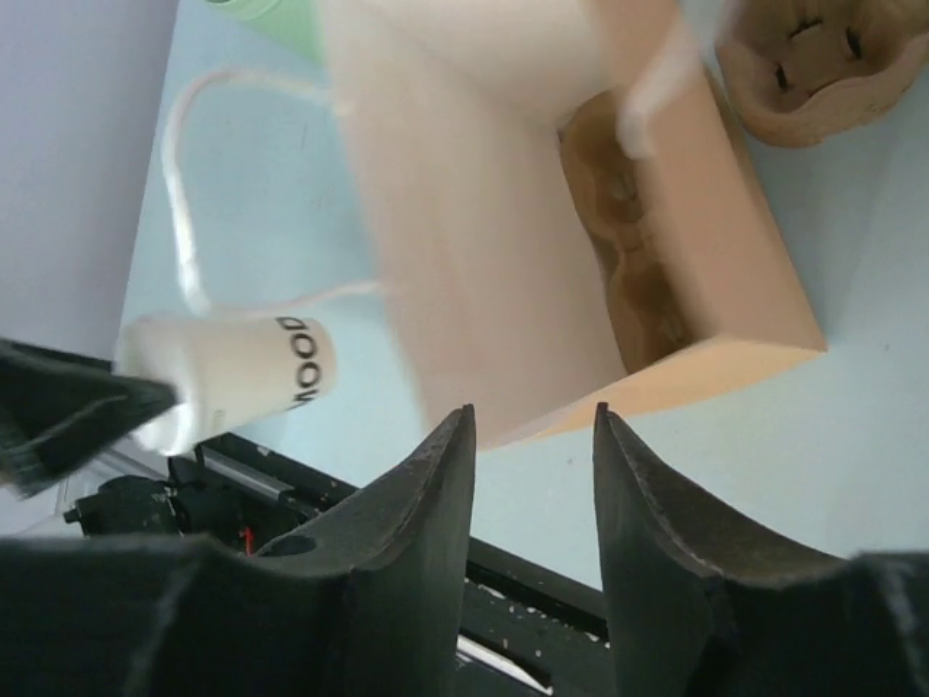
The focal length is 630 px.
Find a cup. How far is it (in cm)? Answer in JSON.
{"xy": [246, 369], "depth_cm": 39.1}
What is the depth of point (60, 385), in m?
0.31
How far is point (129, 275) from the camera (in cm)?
74.7
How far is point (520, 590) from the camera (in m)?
0.50
